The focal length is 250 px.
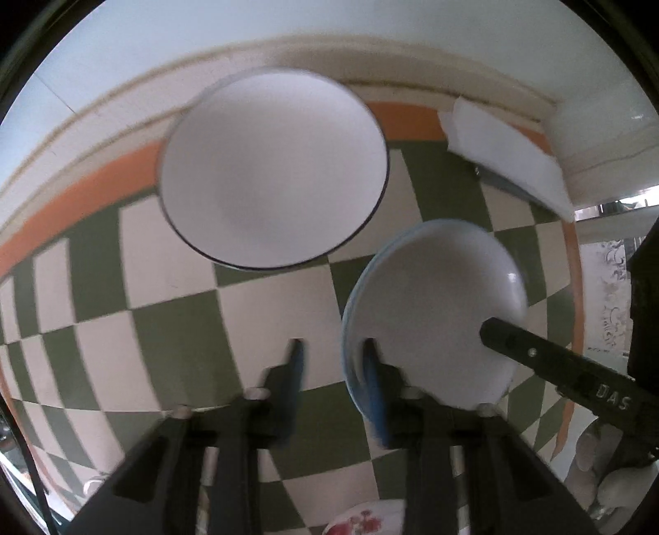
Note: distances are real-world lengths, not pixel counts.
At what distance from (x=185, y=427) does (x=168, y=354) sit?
0.101 meters

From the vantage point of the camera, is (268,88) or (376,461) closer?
(268,88)

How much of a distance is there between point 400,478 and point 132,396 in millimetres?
232

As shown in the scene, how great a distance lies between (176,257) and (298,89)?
0.420 feet

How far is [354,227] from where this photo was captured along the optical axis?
0.104m

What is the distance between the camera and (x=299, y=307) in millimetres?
157

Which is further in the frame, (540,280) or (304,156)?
(540,280)

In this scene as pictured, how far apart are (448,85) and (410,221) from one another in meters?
0.170

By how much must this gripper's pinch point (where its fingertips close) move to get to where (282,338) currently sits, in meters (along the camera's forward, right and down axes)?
(0.024, -0.031, 0.003)

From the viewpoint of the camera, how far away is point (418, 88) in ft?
0.592

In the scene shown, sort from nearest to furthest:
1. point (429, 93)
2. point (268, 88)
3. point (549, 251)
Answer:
point (268, 88) → point (429, 93) → point (549, 251)

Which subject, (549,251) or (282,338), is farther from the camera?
(549,251)

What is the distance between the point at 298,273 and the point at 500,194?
0.198 meters

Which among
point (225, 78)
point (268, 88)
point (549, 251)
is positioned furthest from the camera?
point (549, 251)

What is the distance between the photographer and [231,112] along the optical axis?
0.333 ft

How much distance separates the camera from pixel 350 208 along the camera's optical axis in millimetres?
109

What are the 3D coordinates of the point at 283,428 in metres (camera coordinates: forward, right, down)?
(0.074, -0.016, 0.050)

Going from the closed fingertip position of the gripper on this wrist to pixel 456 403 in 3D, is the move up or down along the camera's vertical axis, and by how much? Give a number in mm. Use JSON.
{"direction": "down", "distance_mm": 33}

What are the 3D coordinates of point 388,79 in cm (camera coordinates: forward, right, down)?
(17.4, 5.1, -18.3)

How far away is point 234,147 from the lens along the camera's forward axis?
105 millimetres

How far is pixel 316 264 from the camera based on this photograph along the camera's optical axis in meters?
0.160

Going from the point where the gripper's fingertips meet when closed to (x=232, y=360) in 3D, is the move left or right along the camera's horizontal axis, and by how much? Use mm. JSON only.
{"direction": "left", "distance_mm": 64}

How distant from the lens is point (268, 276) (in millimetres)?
155

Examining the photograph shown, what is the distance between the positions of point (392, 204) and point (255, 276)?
0.346 feet

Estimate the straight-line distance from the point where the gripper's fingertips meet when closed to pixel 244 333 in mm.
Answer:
59

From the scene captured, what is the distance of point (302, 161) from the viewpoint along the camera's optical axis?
0.117m

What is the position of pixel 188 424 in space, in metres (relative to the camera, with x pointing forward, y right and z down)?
(0.064, -0.048, 0.049)
